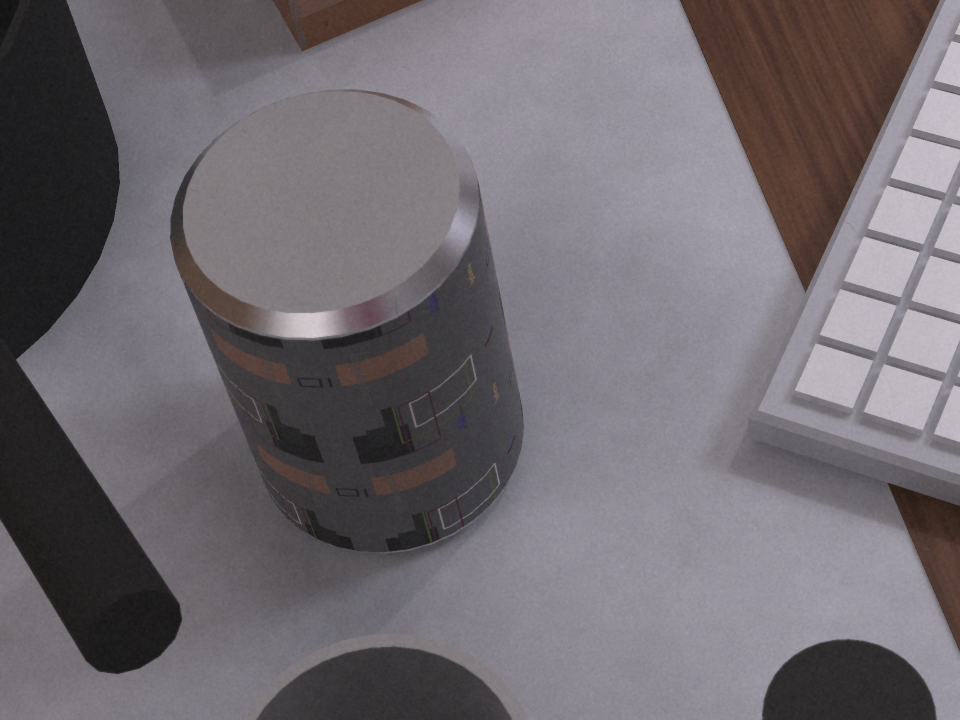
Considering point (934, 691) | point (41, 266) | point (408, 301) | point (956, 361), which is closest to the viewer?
point (408, 301)

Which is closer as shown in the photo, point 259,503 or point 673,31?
point 259,503

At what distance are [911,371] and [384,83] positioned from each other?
0.645 feet

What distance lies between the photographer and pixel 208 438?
598mm

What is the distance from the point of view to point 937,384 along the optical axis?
21.98 inches

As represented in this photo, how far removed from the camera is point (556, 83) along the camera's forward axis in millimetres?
656

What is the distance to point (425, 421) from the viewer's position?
520 millimetres

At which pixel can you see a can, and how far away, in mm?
(354, 316), 481 mm

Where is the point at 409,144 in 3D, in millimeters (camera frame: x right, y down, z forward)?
(-17, -51, 505)

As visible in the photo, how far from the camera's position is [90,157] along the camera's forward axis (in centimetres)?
62.3

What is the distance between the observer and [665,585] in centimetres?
55.5

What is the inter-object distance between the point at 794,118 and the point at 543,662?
19.1 centimetres

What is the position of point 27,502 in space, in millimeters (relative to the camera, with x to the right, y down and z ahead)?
(-96, 30, 453)

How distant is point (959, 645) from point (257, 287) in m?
0.20

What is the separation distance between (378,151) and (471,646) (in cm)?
13.4

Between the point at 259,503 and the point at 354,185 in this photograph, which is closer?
the point at 354,185

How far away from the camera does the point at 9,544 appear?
58.7 centimetres

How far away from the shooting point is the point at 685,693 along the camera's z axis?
0.54 meters
